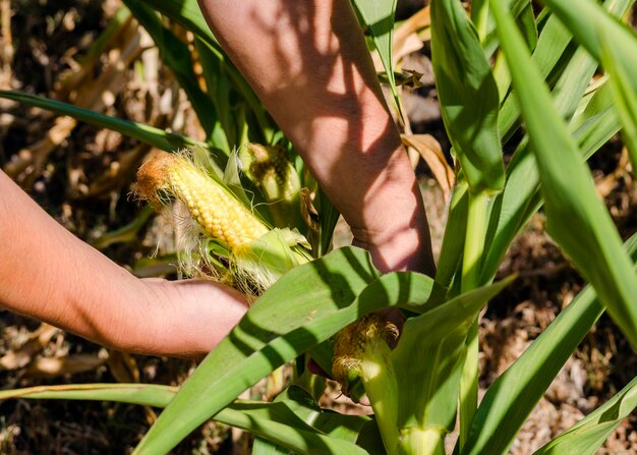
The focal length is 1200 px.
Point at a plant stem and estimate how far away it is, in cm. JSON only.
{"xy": [469, 285], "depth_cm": 115.1}
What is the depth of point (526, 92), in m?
0.833
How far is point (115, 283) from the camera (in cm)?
121.4
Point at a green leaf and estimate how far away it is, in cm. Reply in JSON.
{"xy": [527, 172], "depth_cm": 116.7}
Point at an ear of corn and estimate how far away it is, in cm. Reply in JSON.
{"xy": [221, 224], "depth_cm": 127.4}
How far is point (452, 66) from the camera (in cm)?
102.4
